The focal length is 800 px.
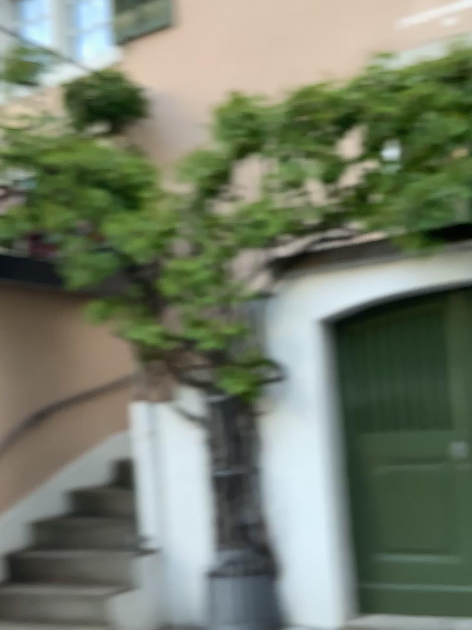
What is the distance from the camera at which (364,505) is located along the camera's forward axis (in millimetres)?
4779

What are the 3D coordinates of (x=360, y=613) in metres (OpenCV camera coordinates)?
(0.75, 1.79, 4.70)

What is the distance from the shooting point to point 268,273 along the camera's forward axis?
4984 millimetres

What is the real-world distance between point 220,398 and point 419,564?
1.55m

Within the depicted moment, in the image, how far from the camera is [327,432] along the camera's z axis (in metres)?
4.83

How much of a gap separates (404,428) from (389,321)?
0.65m

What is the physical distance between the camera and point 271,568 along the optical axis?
4.87 metres

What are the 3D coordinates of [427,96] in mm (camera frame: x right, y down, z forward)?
(1071, -1224, 4477)

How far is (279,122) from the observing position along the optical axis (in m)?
4.88

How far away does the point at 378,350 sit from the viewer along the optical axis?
483cm

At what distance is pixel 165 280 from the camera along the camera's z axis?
5013 mm

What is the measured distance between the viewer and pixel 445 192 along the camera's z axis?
4259 mm

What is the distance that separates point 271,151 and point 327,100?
1.45ft

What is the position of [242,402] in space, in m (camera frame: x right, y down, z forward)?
(0.04, 0.55, 4.97)

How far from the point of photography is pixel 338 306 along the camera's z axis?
4.78 meters
